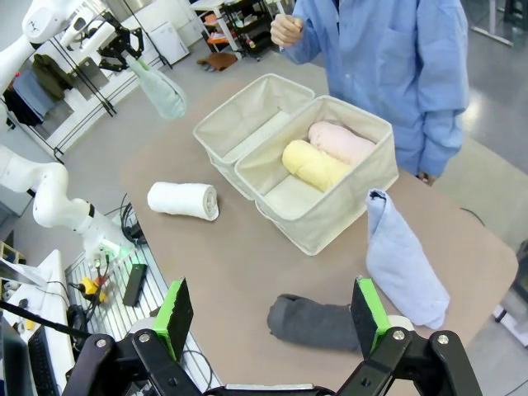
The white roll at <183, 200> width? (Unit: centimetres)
8.1 centimetres
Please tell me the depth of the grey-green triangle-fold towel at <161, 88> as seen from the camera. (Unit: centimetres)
63.0 centimetres
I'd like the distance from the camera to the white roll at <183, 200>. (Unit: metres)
0.738 metres
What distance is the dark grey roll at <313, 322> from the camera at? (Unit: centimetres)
46.2 centimetres
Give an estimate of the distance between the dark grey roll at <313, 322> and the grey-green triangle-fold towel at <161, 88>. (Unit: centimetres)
58.6 centimetres
